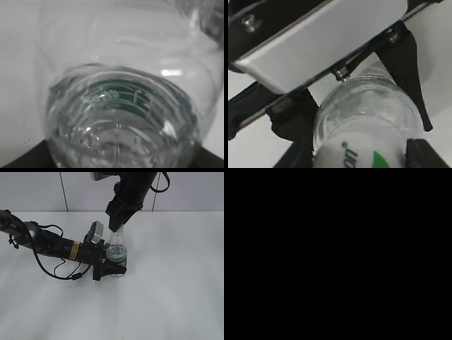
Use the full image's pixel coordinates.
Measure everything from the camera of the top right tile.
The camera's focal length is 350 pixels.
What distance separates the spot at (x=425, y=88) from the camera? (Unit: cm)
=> around 28 centimetres
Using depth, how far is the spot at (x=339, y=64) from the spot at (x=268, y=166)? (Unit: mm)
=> around 157 millimetres
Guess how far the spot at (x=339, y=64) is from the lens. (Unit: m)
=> around 0.19 metres
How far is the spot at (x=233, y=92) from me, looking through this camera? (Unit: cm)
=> around 31 centimetres
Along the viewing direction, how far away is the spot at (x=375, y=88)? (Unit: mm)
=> around 177 millimetres
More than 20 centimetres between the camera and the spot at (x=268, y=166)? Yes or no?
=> yes
